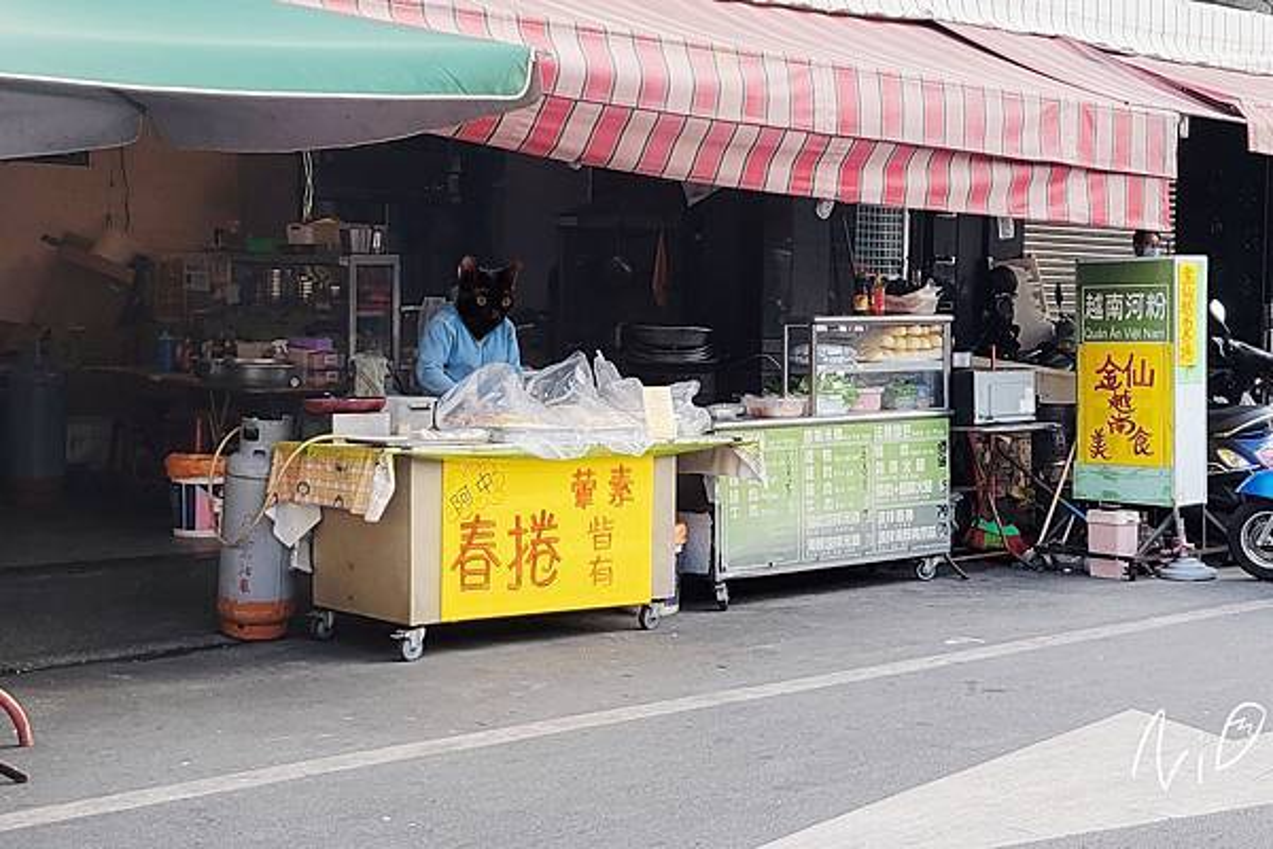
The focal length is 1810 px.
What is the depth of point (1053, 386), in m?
11.672
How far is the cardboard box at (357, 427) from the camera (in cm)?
825.8
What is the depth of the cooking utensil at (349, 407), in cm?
852.3
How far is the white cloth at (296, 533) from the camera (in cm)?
830.5
